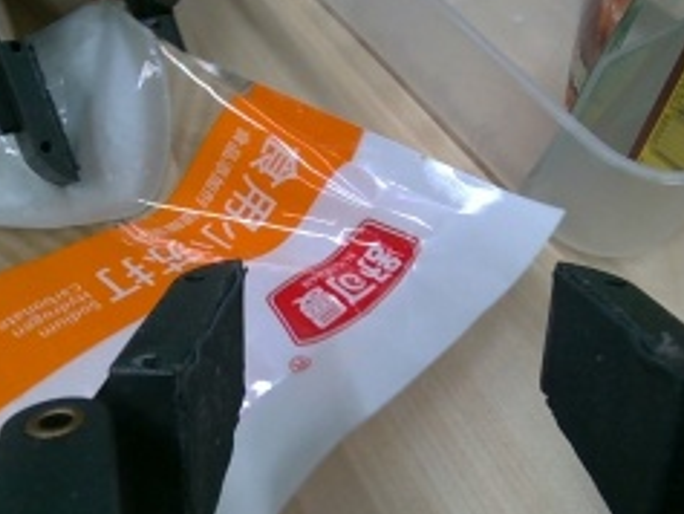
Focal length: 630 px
Where along the depth axis is the point at column 546, row 53, counting from the camera?
(1) 171 millimeters
(2) 253 millimeters
Answer: (2)
How far away does the point at column 82, row 166 sit from the point where this was shot?
(1) 48 millimeters
(2) 190 millimeters
(3) 95 millimeters
(4) 24 millimeters
Answer: (2)
How far does the point at column 414, row 232 lie from the point of view of this shot?
(1) 629 millimeters
(2) 336 millimeters
(3) 180 millimeters
Answer: (3)
Let me know the depth of the point at column 665, row 73.
(1) 175 millimeters
(2) 103 millimeters
Answer: (1)
The point at column 604, row 472: more than 100 millimeters from the lens or not?
(1) No
(2) Yes
Answer: (1)
depth from camera for the point at column 414, row 304
(1) 169 millimeters
(2) 39 millimeters
(3) 19 millimeters
(4) 81 millimeters
Answer: (1)
How far off is the point at column 616, row 480 from whoever took this picture?
(1) 81 millimeters
(2) 30 millimeters
(3) 133 millimeters
(4) 49 millimeters
Answer: (1)
I need the actual distance from the point at column 82, row 166 to the point at column 616, row 480, not the on-screen one.
(1) 78 millimeters
(2) 36 millimeters
(3) 168 millimeters
Answer: (3)
